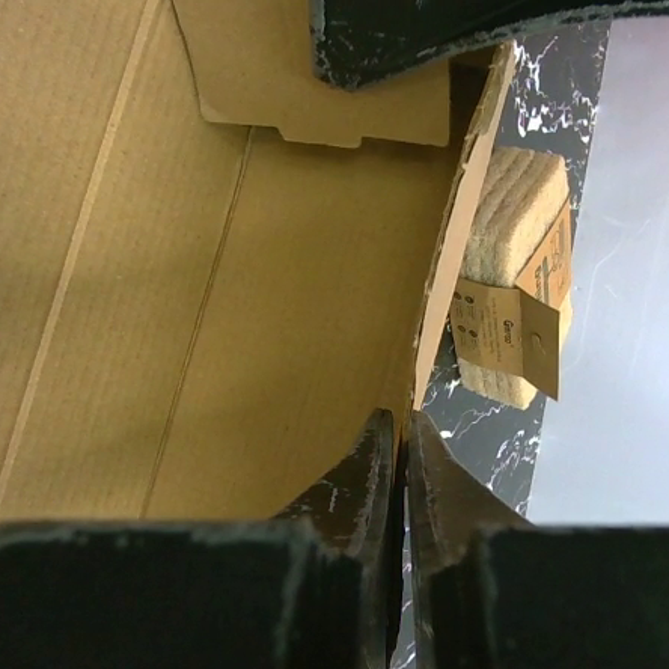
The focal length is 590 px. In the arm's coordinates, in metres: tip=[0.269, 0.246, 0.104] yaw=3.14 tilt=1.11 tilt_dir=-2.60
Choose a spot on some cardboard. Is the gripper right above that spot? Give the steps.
Cardboard: pixel (177, 305)
Where the gripper would land: (190, 366)
Error right in the picture ≈ 0.003 m
Error up in the picture ≈ 0.019 m
Picture right, in the arm's axes = (cos(yaw), sin(yaw)) = (cos(3.14), sin(3.14)) = (-1.000, 0.002)
Picture up, in the arm's axes = (-sin(yaw), cos(yaw)) = (-0.002, -1.000)
Move = error right × picture right + error up × picture up = 0.003 × (-1.000, 0.002) + 0.019 × (-0.002, -1.000) = (-0.003, -0.019) m
Target = tip + move = (0.269, 0.246) + (-0.003, -0.019) = (0.266, 0.227) m
Distance to move = √((-0.003)² + (-0.019)²) = 0.019 m
Lined up (within 0.02 m)? 0.019 < 0.02, so yes
